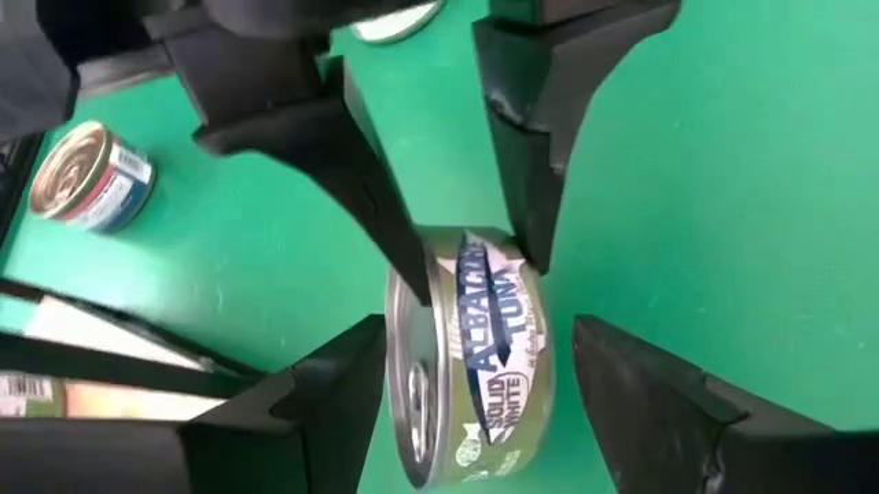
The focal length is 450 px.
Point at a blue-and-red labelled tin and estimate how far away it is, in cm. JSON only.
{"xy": [96, 176], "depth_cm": 32.4}
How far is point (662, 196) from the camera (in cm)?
19.3
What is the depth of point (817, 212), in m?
0.167
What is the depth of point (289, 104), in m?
0.087
